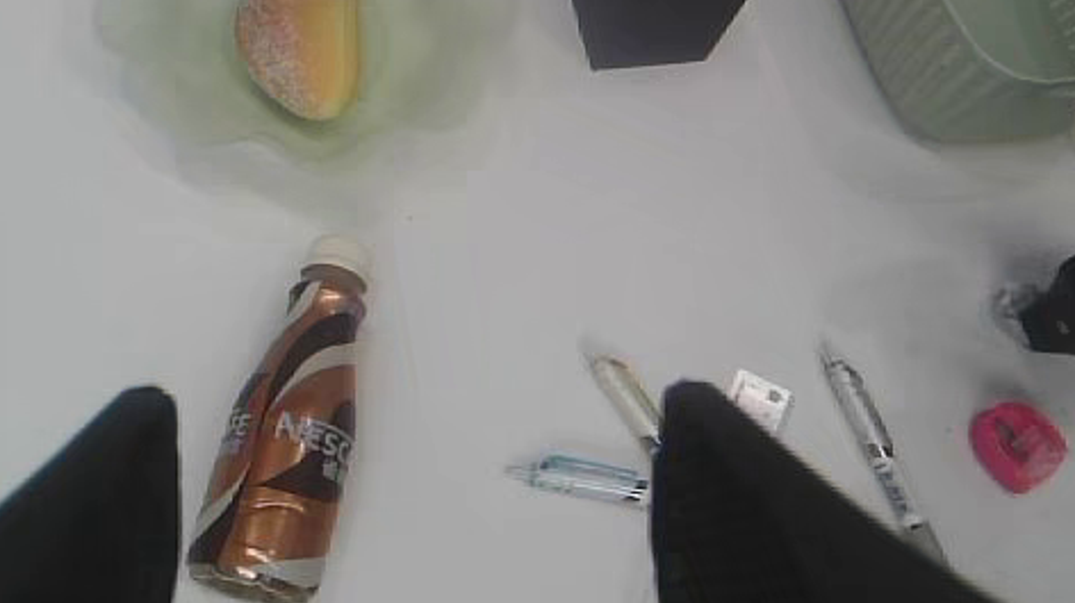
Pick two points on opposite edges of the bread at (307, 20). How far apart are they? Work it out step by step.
True size ~ 6.3 cm
Endpoints: (235, 20), (356, 20)
Size in the image = 356 - 235 = 121 px
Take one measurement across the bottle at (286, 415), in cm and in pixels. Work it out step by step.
True size ~ 5.2 cm
Endpoints: (237, 402), (351, 433)
Size in the image = sqrt((351 - 237)**2 + (433 - 402)**2) = 118 px
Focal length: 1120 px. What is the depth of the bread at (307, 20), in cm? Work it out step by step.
Distance = focal length * true size / size in the image = 1120 * 6.3 / 121 = 58.3 cm
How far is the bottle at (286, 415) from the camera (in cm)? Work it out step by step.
Distance = focal length * true size / size in the image = 1120 * 5.2 / 118 = 49.4 cm
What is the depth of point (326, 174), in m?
0.598
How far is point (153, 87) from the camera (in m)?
0.559
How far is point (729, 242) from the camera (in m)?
0.607
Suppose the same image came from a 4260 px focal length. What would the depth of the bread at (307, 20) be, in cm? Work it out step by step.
Distance = focal length * true size / size in the image = 4260 * 6.3 / 121 = 221.8 cm
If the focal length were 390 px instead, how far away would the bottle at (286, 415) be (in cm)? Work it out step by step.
Distance = focal length * true size / size in the image = 390 * 5.2 / 118 = 17.2 cm
